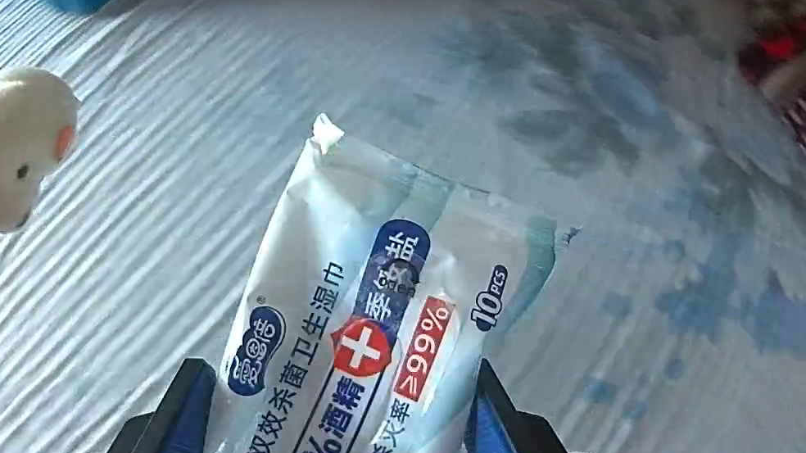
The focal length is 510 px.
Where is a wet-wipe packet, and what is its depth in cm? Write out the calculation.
Pixel: (373, 366)
Edge pixels: (235, 320), (466, 419)
Size in the image = √((466 − 235)² + (419 − 320)²) = 251 px
True size ≈ 5.5 cm
Depth = focal length × true size ÷ size in the image = 510 × 5.5 ÷ 251 = 11.2 cm
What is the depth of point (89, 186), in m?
0.242
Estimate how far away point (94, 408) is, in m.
0.196
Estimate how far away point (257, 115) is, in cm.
25.1
